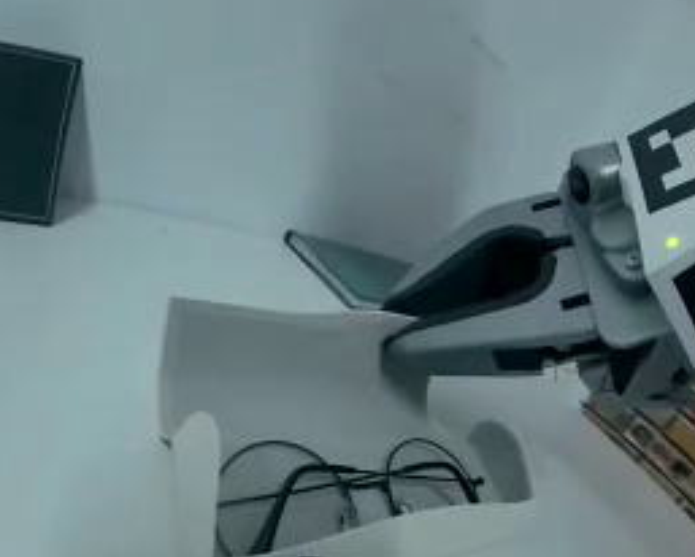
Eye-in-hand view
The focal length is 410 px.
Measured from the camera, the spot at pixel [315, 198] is 484 mm away.
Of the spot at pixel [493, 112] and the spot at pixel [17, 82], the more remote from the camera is the spot at pixel [493, 112].
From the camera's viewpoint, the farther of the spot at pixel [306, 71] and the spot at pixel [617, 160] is the spot at pixel [306, 71].
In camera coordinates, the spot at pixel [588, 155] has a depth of 175 mm.
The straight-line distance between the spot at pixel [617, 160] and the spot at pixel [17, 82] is 334 mm.
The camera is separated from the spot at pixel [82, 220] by 300 mm.
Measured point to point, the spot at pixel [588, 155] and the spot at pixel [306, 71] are 320 mm apart.
